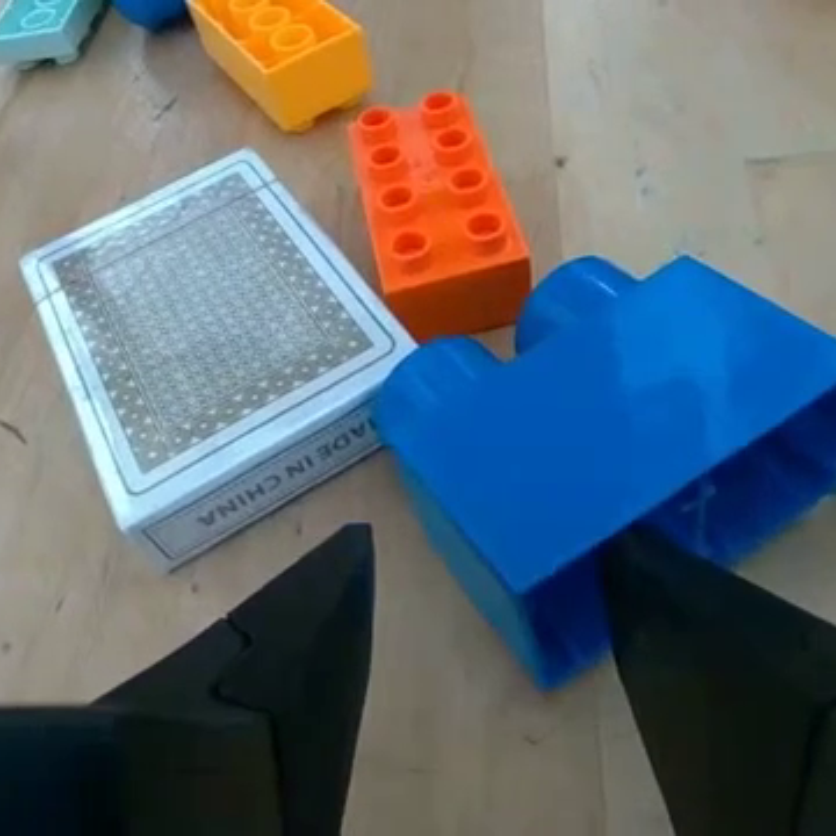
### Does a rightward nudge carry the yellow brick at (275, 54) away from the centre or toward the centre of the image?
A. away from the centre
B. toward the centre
B

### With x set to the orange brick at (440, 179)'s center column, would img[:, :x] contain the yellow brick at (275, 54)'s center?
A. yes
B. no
A

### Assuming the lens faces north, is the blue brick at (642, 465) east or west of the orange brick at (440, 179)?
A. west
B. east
B

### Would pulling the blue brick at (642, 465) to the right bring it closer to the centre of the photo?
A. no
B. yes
A

